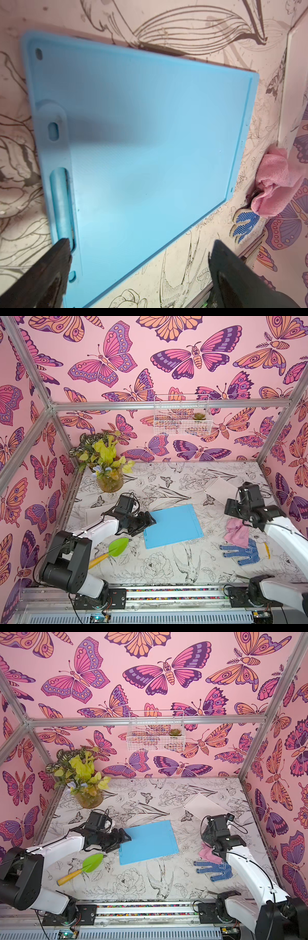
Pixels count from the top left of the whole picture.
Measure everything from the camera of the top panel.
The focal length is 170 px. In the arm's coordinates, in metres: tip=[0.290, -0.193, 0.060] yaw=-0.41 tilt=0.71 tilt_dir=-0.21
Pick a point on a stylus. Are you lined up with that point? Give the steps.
Stylus: pixel (61, 203)
Going straight down, the gripper lands at: (99, 205)
Error right in the picture ≈ -0.025 m
Error up in the picture ≈ 0.013 m
Picture right, in the arm's axes = (cos(yaw), sin(yaw)) = (cos(-0.41), sin(-0.41)) = (0.917, -0.399)
Picture up, in the arm's axes = (-sin(yaw), cos(yaw)) = (0.399, 0.917)
Move = error right × picture right + error up × picture up = -0.025 × (0.917, -0.399) + 0.013 × (0.399, 0.917) = (-0.018, 0.022) m
Target = tip + move = (0.290, -0.193) + (-0.018, 0.022) = (0.272, -0.171) m
Distance to move = √((-0.018)² + 0.022²) = 0.028 m
Lined up (within 0.02 m)? 0.028 ≥ 0.02, so no
